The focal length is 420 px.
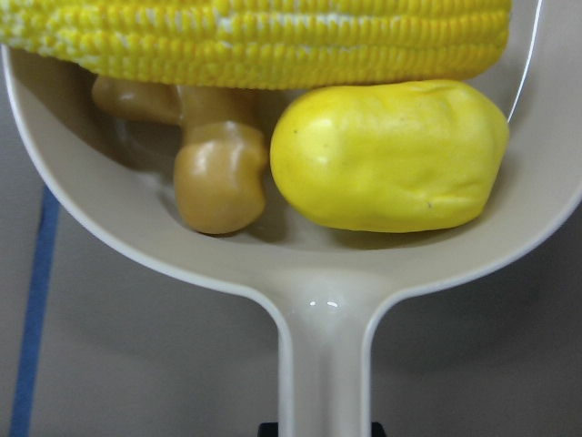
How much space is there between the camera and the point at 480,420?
0.797 feet

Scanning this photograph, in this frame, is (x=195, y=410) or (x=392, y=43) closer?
(x=392, y=43)

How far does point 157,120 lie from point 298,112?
5.9 centimetres

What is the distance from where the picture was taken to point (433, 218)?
0.157 metres

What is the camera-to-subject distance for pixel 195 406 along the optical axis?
0.756ft

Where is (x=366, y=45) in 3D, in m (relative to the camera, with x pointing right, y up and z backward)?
(0.025, 0.058, -0.141)

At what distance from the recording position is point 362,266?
15.6cm

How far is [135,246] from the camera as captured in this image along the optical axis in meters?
0.133

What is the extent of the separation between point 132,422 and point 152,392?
0.019m

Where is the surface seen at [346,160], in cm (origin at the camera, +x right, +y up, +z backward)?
(1.9, 2.1, -14.5)

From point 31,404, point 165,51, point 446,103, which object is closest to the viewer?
point 165,51

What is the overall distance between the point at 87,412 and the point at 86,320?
0.049 meters

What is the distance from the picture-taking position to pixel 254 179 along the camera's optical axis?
0.537ft

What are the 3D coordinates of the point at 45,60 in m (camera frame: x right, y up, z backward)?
(-0.089, 0.058, -0.152)

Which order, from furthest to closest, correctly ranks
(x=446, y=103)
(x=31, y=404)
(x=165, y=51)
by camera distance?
(x=31, y=404) > (x=446, y=103) > (x=165, y=51)

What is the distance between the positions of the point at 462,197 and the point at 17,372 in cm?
23.7

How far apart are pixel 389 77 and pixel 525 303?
172mm

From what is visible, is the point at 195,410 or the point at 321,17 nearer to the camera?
the point at 321,17

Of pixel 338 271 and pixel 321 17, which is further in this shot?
pixel 338 271

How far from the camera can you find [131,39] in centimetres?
12.5

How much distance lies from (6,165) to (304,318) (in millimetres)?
196

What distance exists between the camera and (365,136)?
0.474 feet

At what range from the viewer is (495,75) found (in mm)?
191
